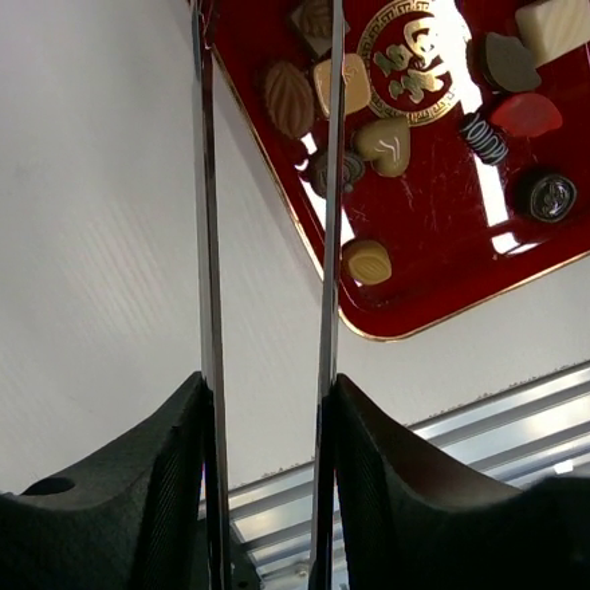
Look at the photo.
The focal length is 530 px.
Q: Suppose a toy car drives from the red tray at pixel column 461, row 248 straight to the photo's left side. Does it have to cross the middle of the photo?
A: Yes
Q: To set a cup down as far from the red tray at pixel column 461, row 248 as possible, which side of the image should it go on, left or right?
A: Left
